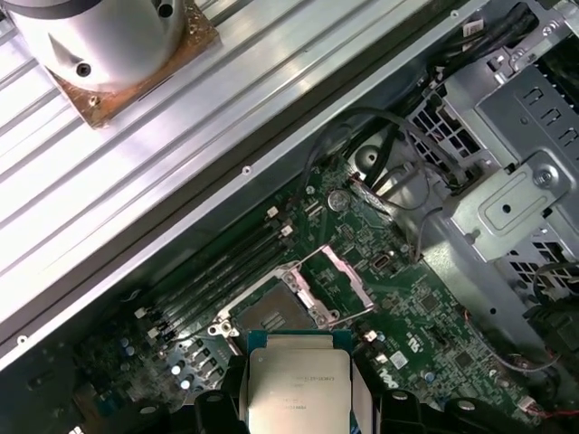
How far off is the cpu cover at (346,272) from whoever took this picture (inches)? 10.6 in.
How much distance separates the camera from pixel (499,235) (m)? 0.244 m.
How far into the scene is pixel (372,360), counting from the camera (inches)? 12.0 in.
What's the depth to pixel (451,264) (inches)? 13.3 in.
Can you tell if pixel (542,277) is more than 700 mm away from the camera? No.
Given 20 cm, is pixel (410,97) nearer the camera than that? No.
